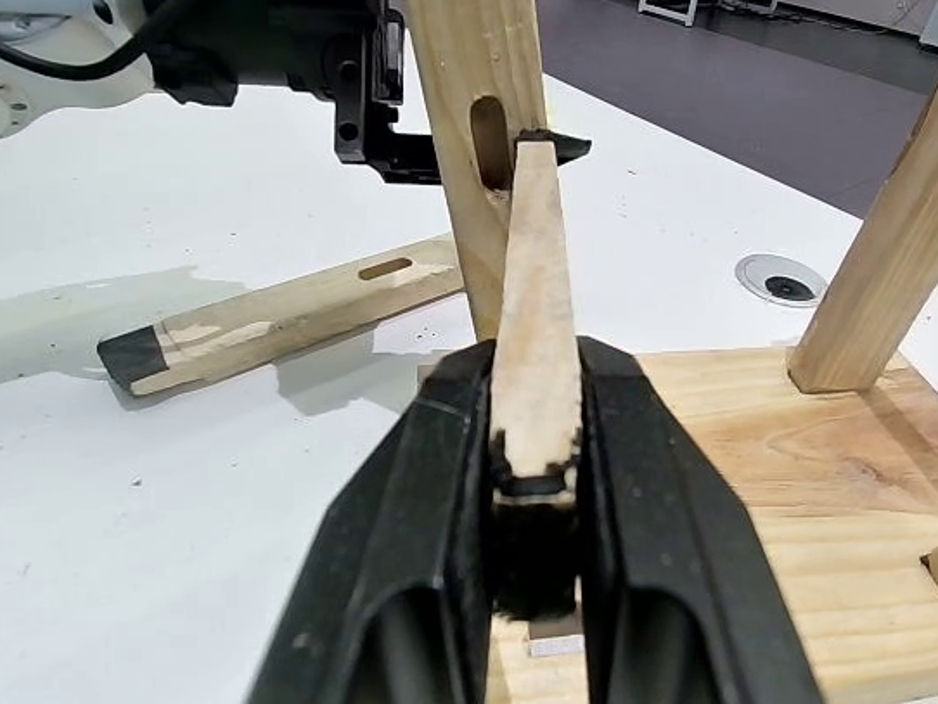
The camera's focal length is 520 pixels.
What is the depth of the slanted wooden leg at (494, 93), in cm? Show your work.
Real size: about 3.4 cm
Opposite edges: (427, 107), (542, 84)
Size in the image = sqrt((542 - 427)^2 + (107 - 84)^2) = 117 px
Distance = focal length * real size / size in the image = 520 * 3.4 / 117 = 15.1 cm
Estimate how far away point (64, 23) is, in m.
0.17
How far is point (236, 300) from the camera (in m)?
0.26
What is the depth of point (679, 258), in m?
0.36
